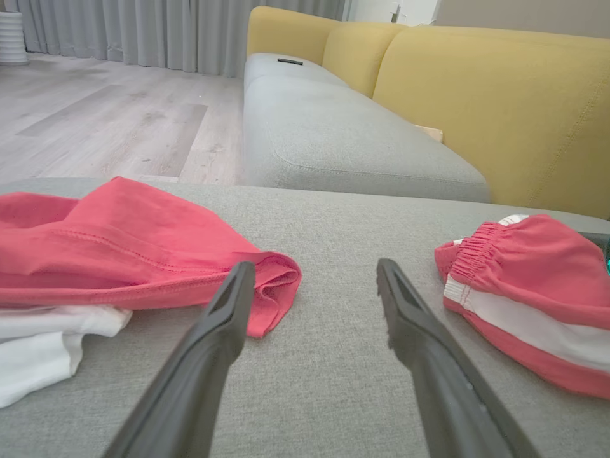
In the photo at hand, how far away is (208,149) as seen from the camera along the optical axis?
1.52 m

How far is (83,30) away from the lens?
2.99 meters

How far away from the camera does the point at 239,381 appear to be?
179mm

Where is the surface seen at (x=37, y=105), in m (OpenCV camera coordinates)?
(-1.438, -0.664, 1.673)

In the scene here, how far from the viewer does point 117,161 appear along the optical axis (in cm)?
126.2

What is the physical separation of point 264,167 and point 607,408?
626mm

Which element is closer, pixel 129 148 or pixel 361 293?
pixel 361 293

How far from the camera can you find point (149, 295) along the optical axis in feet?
0.58

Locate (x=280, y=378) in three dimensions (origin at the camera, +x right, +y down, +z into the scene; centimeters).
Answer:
(-1.5, 9.1, 18.4)

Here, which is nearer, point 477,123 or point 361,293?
point 361,293

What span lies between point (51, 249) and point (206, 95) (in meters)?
2.64

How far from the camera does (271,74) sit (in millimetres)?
1489

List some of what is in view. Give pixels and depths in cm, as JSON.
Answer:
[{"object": "garment", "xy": [528, 273], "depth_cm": 20.8}]

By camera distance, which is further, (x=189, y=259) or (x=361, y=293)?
(x=361, y=293)

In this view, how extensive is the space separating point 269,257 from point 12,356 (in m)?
0.15

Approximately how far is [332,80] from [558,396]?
5.688ft

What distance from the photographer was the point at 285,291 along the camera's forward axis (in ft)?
0.76

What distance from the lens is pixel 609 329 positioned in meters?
0.18
